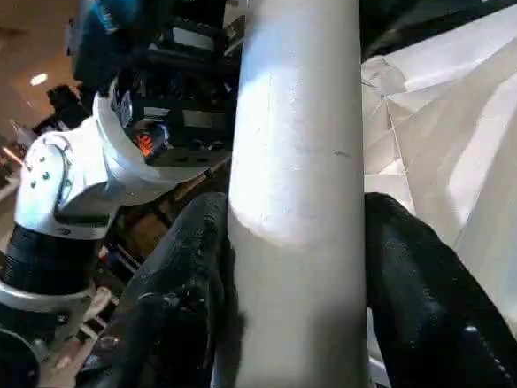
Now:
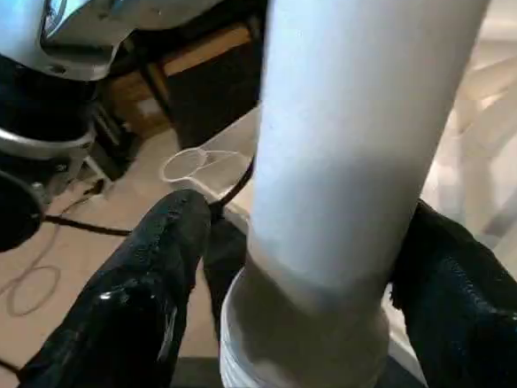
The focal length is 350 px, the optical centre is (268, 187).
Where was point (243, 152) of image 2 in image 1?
hidden
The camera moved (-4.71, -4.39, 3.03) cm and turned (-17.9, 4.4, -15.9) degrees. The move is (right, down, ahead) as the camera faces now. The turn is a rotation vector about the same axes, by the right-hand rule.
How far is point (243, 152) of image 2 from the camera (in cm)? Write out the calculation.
In image 1: hidden, so can't triangulate
Depth by eye ≈ 42.1 cm
